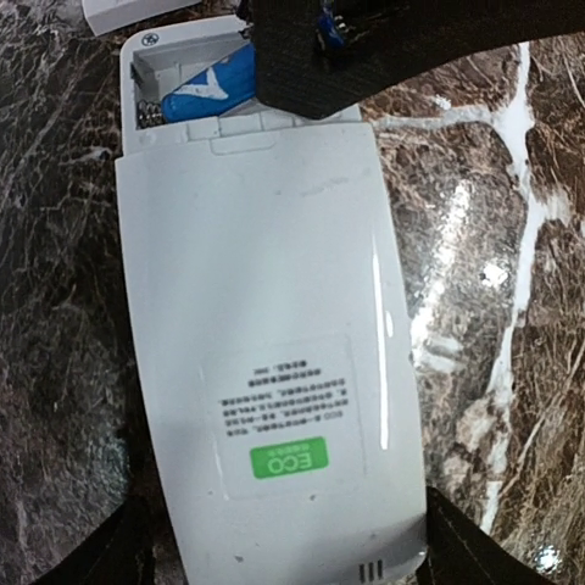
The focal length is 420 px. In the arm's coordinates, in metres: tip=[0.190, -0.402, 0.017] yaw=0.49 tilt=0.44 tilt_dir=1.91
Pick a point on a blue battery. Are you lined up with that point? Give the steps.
Blue battery: pixel (224, 85)
Where the gripper would land: (285, 515)
Gap right in the image ≈ -0.013 m
Gap up in the image ≈ 0.095 m
Image right, in the arm's axes = (cos(yaw), sin(yaw)) = (cos(0.49), sin(0.49)) = (0.882, 0.471)
Image up, in the arm's axes = (-sin(yaw), cos(yaw)) = (-0.471, 0.882)
Move = gap right × image right + gap up × image up = -0.013 × (0.882, 0.471) + 0.095 × (-0.471, 0.882) = (-0.056, 0.078) m
Target = tip + move = (0.190, -0.402) + (-0.056, 0.078) = (0.134, -0.324) m
Distance to move = √((-0.056)² + 0.078²) = 0.096 m
Lined up (within 0.02 m)? 0.096 ≥ 0.02, so no
